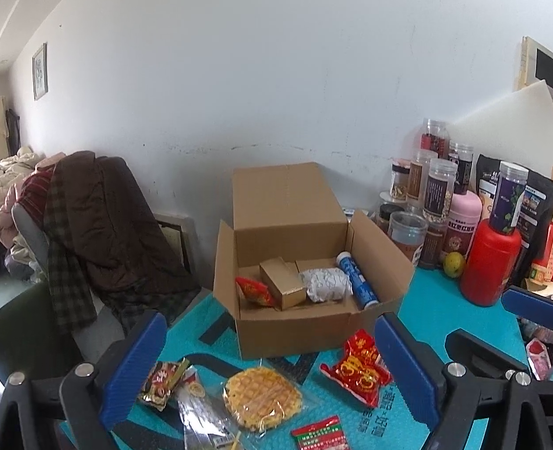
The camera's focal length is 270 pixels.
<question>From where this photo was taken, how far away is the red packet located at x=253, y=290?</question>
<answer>It's 399 millimetres away.</answer>
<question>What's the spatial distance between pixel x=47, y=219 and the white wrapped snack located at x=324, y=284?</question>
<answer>About 720 millimetres apart.</answer>
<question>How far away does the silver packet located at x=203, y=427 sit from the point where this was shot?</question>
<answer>It's roughly 222 millimetres from the lens.</answer>
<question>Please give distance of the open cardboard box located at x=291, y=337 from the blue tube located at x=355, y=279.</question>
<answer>They're about 184 millimetres apart.</answer>
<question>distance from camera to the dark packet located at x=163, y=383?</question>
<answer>258 millimetres, roughly.</answer>
